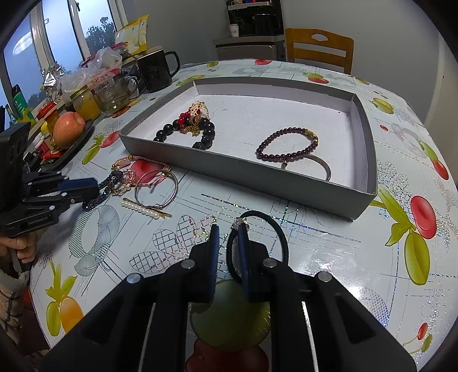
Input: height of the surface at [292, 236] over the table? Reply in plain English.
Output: Its height is 0.0 inches.
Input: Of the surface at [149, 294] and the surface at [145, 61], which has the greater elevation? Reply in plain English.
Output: It's the surface at [145, 61].
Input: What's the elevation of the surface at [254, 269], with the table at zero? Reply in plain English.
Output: Its height is 1.6 inches.
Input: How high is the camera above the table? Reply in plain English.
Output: The camera is at 4.8 inches.
